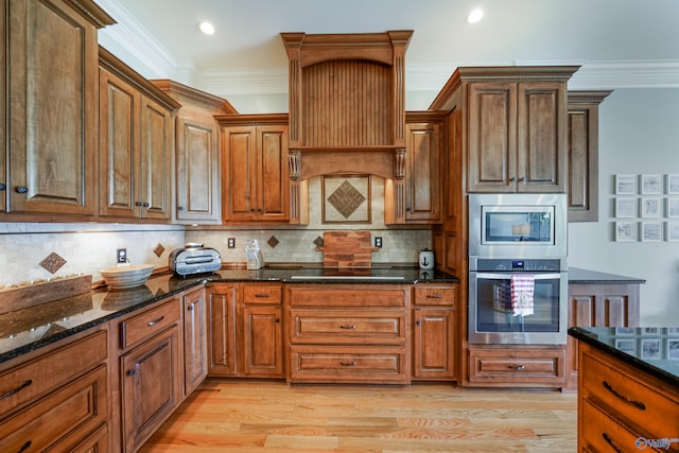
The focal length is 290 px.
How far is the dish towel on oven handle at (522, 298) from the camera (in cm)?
225.8
